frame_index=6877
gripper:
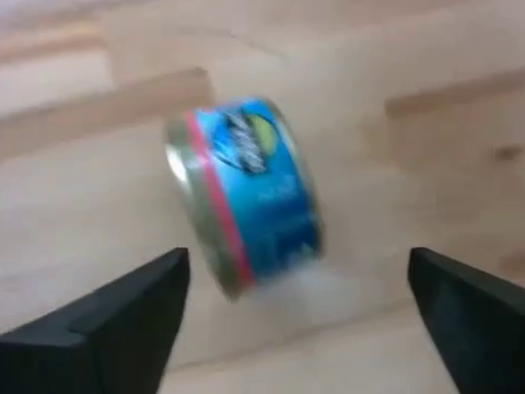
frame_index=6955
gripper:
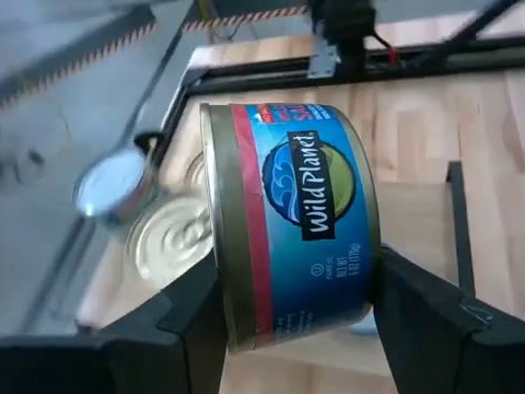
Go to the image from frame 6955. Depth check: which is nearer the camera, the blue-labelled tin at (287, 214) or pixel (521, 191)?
The blue-labelled tin at (287, 214).

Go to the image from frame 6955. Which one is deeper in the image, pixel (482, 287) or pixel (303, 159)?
Pixel (482, 287).

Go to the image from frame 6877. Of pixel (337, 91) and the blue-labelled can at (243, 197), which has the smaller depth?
The blue-labelled can at (243, 197).

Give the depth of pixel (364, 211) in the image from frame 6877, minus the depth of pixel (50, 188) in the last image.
-191 centimeters.

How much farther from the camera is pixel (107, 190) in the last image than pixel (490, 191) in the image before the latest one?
15 centimeters.

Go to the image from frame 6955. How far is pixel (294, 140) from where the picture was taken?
9 centimeters.

